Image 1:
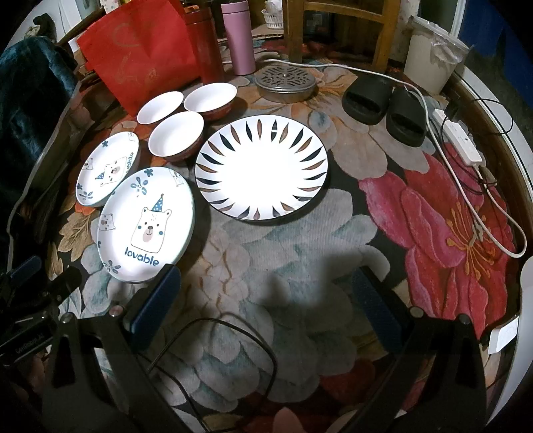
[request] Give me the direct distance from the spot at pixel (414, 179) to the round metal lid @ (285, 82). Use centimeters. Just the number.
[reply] 33
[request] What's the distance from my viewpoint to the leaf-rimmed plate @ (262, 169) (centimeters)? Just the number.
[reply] 32
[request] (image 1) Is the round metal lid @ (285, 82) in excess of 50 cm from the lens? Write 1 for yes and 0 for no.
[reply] 0
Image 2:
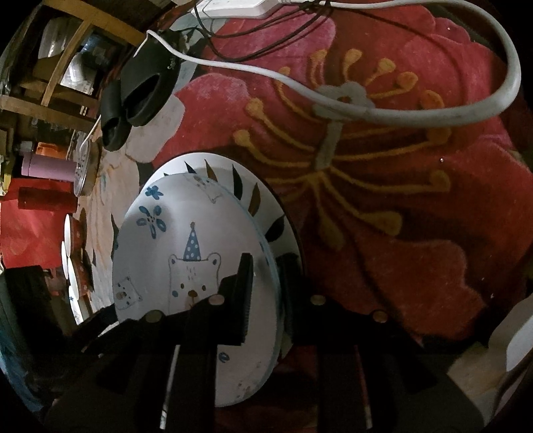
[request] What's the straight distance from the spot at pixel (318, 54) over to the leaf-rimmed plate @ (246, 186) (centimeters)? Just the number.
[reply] 14
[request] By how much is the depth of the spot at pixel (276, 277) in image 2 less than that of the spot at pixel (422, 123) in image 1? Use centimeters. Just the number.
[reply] 21
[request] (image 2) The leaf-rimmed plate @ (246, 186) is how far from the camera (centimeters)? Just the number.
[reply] 13
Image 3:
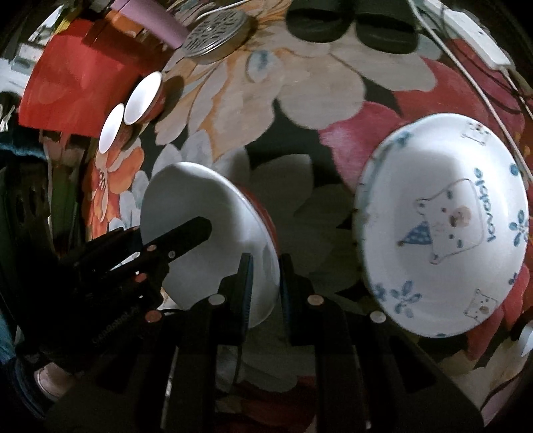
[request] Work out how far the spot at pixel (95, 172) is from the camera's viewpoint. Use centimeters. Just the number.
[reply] 44
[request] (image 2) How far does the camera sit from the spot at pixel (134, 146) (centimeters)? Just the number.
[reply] 26
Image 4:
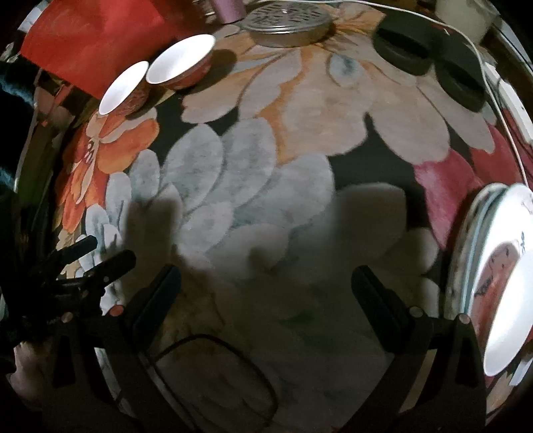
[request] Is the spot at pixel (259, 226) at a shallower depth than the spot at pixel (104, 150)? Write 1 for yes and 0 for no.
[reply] 1
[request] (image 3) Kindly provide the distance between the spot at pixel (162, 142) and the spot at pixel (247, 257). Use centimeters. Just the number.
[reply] 29
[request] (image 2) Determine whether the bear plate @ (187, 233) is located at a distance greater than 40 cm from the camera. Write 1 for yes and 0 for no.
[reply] 0
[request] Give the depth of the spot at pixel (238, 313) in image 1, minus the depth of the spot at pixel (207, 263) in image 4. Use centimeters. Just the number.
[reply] 5
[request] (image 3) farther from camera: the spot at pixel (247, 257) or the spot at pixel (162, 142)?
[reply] spot at pixel (162, 142)
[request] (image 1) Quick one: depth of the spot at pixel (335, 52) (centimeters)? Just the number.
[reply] 53
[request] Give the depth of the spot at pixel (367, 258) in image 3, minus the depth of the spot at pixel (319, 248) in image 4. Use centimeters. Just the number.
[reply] -3
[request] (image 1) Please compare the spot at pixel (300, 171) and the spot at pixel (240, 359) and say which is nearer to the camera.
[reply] spot at pixel (240, 359)
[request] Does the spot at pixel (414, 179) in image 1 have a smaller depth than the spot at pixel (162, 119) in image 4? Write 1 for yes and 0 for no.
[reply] 0
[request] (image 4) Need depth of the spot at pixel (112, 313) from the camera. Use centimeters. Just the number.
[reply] 6
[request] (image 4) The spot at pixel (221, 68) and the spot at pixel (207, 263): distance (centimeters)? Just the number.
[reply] 27
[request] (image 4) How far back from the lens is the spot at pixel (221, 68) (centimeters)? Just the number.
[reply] 24
